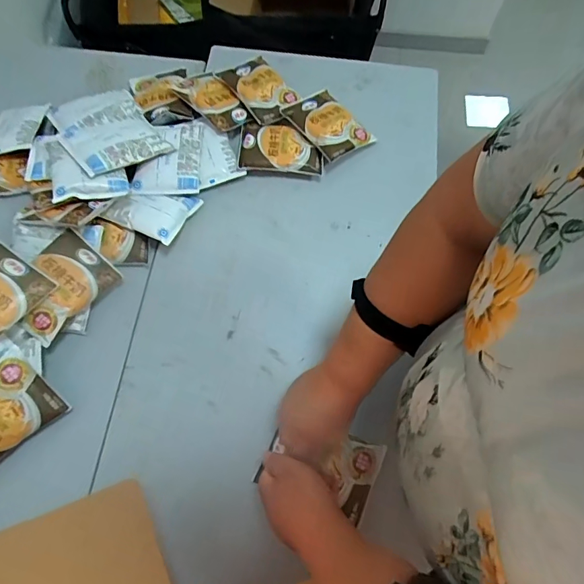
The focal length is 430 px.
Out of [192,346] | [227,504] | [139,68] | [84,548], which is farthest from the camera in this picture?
[139,68]

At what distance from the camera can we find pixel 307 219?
661 millimetres

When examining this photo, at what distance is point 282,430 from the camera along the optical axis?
49.2cm

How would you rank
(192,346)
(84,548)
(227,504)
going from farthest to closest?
(192,346) > (227,504) > (84,548)

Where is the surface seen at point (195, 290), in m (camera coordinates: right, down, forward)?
(-0.135, -0.002, 0.607)

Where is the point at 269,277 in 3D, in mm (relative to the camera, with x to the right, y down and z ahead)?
(-32, -21, 621)

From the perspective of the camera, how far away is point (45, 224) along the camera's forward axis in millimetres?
601

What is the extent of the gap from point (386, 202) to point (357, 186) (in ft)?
0.179

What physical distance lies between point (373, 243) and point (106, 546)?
0.489 metres

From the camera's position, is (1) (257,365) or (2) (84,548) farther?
(1) (257,365)

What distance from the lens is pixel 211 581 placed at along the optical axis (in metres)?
0.482

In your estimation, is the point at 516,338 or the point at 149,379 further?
the point at 149,379

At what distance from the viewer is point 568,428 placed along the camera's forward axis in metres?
0.205

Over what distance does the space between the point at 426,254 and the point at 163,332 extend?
0.370 metres

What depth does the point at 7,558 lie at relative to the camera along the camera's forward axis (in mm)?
380

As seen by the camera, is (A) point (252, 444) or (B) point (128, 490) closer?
(B) point (128, 490)

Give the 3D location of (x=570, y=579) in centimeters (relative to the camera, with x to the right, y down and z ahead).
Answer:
(12.0, 12.4, 18.6)

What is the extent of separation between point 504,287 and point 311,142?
51.0cm

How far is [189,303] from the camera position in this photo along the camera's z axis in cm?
59.9

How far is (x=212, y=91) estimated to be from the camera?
70.2 centimetres

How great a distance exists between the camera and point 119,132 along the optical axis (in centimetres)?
62.7

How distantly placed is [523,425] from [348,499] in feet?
1.032

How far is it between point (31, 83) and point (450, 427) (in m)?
1.000
